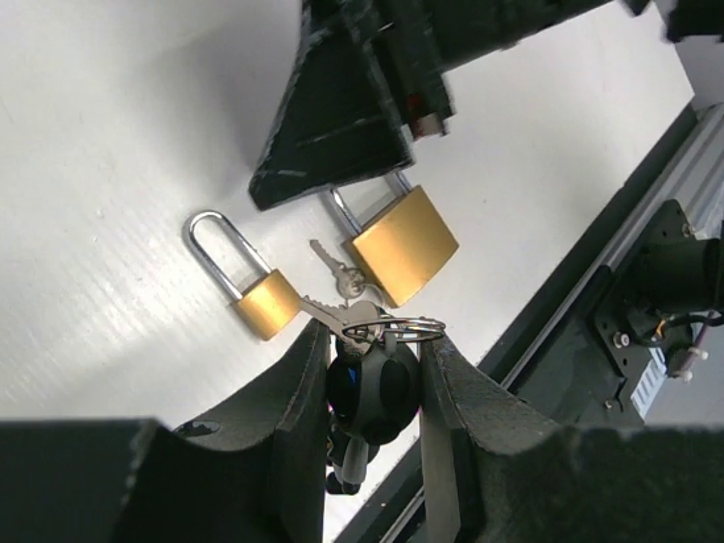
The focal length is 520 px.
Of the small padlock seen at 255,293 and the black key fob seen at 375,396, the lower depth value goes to the black key fob.
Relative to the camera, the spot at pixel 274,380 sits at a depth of 10 cm.
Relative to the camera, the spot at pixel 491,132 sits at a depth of 39 cm.
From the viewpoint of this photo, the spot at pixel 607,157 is 47 cm away.
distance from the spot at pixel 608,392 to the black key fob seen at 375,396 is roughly 37 cm
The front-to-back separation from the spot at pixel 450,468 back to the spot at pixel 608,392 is 35 cm.
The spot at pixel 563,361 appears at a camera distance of 40 cm.
